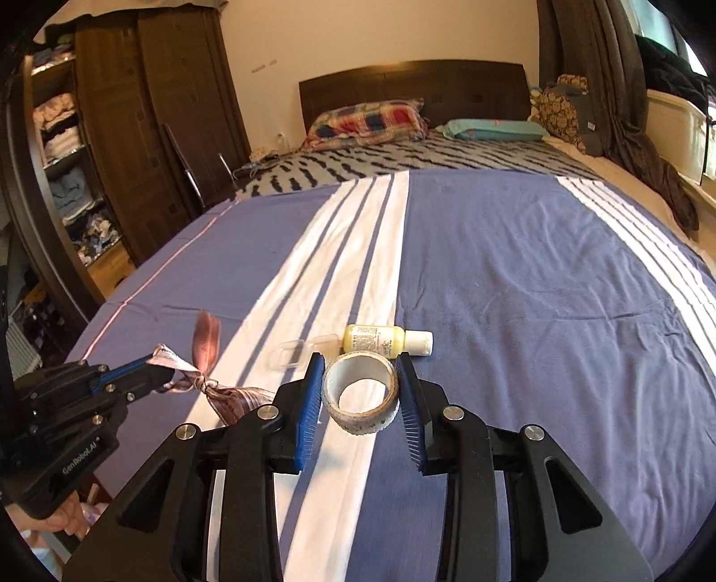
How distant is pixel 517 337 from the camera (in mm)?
241

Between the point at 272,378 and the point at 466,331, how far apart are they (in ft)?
0.677

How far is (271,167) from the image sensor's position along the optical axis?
1.463 meters

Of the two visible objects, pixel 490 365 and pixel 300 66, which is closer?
pixel 490 365

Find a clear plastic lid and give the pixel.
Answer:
[314,345]

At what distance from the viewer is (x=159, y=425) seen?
232 mm

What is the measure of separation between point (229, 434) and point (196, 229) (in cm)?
85.0

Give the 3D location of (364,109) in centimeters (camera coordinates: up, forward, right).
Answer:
(101.4, 126.0, 4.2)

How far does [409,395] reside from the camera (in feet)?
0.282

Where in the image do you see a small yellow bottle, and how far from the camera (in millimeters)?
(387, 343), 249 millimeters

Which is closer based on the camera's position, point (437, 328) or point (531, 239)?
point (437, 328)

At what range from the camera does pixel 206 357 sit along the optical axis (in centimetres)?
16.3

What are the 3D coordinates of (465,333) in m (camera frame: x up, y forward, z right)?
(-0.039, 0.263, 0.109)

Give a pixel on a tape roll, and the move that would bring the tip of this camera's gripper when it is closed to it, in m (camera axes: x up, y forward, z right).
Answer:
[360,394], offset (-0.052, 0.107, 0.002)

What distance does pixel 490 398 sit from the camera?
201 millimetres

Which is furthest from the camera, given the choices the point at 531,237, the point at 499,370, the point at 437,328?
the point at 531,237

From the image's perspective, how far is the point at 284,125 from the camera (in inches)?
67.03

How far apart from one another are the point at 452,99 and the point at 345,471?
6.071ft

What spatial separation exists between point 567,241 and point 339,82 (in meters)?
1.712

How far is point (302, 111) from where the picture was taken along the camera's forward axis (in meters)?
1.560
